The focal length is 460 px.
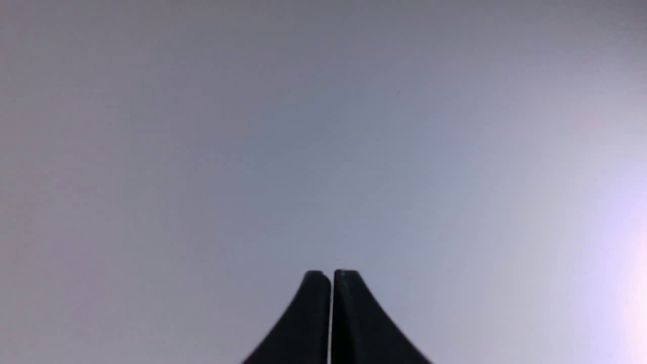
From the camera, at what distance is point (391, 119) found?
1.523 feet

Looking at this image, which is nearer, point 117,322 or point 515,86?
point 117,322

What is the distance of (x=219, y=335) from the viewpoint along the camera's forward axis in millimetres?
430

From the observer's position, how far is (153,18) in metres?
0.46

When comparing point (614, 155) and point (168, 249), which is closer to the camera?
point (168, 249)

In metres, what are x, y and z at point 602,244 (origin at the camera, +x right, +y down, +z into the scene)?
(0.282, 0.058, 0.469)

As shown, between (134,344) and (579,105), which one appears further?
(579,105)

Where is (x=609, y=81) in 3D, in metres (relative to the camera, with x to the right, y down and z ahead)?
(0.301, -0.113, 0.486)

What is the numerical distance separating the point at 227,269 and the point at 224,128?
137 mm

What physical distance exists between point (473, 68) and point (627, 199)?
209 millimetres

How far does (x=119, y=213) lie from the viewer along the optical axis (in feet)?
1.42

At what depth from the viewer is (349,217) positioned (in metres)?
0.45

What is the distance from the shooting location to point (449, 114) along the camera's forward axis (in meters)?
0.47

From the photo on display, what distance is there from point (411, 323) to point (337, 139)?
195mm

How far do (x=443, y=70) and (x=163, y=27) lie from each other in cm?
28.6

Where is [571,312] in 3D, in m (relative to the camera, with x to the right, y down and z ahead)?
(0.247, 0.125, 0.461)

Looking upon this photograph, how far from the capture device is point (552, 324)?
45.8 centimetres

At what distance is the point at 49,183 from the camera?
0.43 metres

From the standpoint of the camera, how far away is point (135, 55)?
450 millimetres

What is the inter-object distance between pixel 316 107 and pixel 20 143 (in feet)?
0.93
